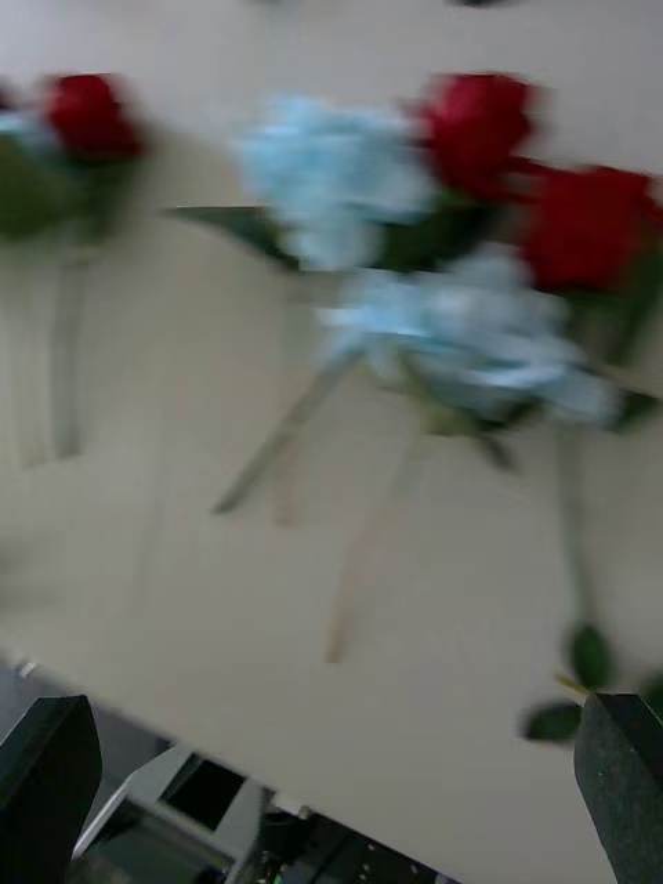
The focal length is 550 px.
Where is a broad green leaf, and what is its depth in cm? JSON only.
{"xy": [565, 720], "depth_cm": 34.1}
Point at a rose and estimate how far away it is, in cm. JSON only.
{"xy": [470, 133], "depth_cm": 28.9}
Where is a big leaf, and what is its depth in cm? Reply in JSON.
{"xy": [593, 660], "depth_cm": 33.5}
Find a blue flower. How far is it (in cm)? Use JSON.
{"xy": [330, 188], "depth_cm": 27.6}
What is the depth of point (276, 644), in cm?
41.1
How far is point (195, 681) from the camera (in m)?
0.437
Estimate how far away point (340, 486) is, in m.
0.393
